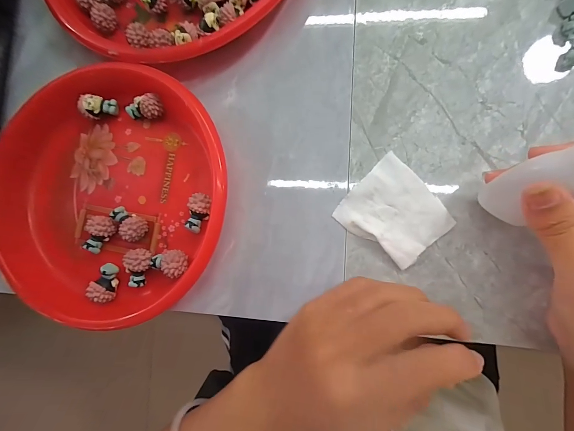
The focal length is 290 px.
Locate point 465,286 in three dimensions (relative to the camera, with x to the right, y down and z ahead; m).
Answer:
(0.122, 0.048, 0.198)

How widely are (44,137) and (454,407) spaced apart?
1.545 ft

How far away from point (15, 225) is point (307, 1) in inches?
11.66

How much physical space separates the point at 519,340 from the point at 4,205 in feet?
1.296

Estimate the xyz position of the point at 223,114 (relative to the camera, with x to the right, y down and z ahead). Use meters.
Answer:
(-0.052, -0.082, 0.235)

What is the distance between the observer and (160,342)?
4.086 ft

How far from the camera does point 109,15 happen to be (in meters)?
0.245

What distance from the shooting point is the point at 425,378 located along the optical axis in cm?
13.2

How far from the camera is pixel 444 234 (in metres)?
0.203

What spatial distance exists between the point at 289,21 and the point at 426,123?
13.4cm

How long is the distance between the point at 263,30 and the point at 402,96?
122 millimetres

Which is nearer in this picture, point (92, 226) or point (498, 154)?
point (498, 154)

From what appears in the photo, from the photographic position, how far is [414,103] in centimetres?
21.2

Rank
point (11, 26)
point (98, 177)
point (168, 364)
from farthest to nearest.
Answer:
point (168, 364) > point (11, 26) > point (98, 177)

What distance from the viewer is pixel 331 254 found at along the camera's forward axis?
0.216 meters

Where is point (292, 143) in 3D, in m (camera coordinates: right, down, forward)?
(0.005, -0.056, 0.227)

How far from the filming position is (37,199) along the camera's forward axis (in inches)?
9.97

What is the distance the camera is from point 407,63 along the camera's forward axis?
0.706ft

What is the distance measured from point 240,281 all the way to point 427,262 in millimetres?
136

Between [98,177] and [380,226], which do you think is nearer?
[380,226]

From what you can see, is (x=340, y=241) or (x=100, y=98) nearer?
(x=340, y=241)

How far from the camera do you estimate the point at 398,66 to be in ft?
0.709

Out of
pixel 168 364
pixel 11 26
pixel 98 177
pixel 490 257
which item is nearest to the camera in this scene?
pixel 490 257
